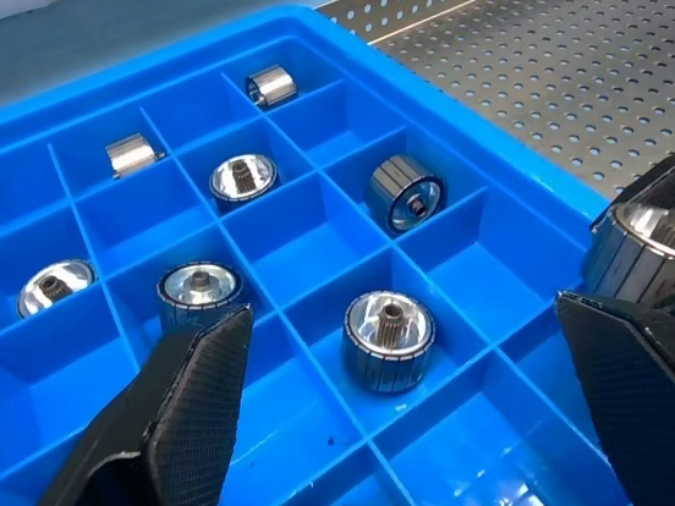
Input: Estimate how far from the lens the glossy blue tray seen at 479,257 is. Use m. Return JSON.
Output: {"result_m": 0.221}
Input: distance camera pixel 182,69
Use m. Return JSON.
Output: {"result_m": 0.267}
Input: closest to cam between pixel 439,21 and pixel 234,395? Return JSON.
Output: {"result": "pixel 234,395"}
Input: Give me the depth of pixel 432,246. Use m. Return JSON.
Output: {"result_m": 0.207}
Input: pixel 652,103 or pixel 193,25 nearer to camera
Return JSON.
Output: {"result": "pixel 652,103"}
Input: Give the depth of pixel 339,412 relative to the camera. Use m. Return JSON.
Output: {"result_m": 0.166}
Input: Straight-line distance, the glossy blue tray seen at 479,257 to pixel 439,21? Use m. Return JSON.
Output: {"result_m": 0.258}
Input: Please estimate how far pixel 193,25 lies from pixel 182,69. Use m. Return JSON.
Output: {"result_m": 0.178}
